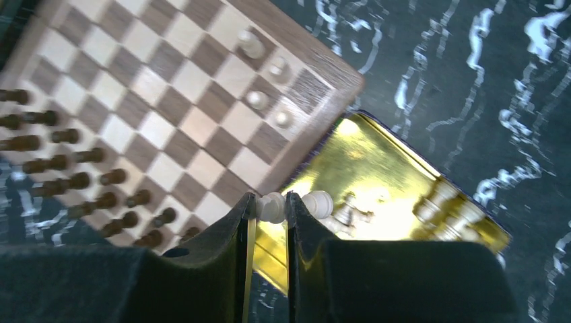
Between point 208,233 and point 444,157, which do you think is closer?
point 208,233

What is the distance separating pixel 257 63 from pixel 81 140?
195 mm

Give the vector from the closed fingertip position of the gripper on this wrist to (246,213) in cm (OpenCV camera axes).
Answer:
(-0.8, 0.3, -3.0)

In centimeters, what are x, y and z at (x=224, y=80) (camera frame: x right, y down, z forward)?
(-5.7, -7.8, 27.0)

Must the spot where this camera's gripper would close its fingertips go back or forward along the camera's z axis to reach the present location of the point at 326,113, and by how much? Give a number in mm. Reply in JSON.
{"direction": "forward", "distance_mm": 115}

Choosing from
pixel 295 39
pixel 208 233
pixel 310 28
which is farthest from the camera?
pixel 310 28

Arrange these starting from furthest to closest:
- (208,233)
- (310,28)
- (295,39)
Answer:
(310,28) > (295,39) > (208,233)

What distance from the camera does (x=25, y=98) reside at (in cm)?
28.7

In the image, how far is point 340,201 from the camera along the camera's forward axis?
29.3cm

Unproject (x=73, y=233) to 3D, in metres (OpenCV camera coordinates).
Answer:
(-0.248, 0.080, 0.336)

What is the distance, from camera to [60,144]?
29.5 centimetres

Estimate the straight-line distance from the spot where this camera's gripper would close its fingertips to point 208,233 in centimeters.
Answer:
6.0

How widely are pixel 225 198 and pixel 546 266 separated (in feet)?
1.062

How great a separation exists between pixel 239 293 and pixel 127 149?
23.7 cm

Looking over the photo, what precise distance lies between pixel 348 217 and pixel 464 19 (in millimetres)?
212

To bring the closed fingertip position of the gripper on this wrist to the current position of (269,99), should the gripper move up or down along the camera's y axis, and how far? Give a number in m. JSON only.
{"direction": "up", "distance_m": 0.077}

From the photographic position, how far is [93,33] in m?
0.276

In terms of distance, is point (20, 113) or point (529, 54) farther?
point (20, 113)

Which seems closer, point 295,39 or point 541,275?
point 295,39

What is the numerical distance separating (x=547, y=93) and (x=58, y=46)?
1.526 ft

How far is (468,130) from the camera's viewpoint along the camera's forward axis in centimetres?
27.8

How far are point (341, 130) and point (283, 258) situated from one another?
14.4 centimetres

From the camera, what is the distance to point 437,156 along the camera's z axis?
11.17 inches

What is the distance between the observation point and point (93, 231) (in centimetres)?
33.3

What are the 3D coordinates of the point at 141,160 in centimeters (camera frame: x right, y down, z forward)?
(-14.4, -0.4, 28.8)

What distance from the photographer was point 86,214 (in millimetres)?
262

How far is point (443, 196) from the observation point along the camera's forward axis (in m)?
0.269
